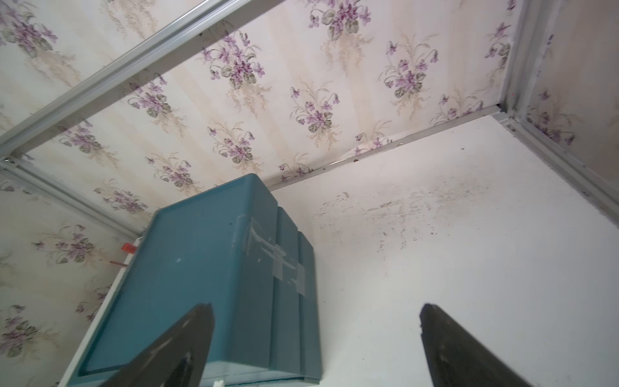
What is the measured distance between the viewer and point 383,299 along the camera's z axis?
35.1 cm

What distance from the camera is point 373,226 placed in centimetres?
43.6

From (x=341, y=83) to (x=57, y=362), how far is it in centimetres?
96.2

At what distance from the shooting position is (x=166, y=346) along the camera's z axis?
0.068 m

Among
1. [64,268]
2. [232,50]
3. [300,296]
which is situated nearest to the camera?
[300,296]

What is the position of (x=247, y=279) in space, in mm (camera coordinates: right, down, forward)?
(-63, 81, 217)

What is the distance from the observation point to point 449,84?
19.79 inches

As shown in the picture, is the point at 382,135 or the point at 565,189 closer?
the point at 565,189

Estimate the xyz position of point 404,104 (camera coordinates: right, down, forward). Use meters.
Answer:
(0.228, -0.200, 0.528)

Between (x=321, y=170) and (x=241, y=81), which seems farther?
(x=321, y=170)

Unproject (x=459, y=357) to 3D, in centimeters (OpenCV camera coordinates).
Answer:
(4.6, 4.8, 6.8)

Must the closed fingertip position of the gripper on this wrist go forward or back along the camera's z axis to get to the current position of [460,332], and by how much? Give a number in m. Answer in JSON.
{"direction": "back", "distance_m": 0.020}

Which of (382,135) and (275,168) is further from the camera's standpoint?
(275,168)

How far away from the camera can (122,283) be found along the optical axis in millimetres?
262

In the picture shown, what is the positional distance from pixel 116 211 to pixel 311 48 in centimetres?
78.9

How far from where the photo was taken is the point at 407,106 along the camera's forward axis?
533 mm

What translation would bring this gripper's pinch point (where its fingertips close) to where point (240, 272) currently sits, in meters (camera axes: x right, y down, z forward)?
(-0.069, 0.022, 0.115)

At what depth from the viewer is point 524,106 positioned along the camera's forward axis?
502 mm

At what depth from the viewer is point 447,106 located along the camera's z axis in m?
0.536

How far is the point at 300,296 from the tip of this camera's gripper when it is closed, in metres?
0.242

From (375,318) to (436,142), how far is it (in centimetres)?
38.7

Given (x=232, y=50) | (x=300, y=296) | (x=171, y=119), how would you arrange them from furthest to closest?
(x=171, y=119), (x=232, y=50), (x=300, y=296)

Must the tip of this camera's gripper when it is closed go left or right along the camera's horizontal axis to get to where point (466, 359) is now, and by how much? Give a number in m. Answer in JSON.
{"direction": "right", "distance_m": 0.046}

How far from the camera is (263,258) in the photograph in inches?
9.95

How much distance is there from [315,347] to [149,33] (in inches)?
22.53

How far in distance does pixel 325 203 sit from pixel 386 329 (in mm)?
272

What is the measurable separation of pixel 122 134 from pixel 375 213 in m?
0.648
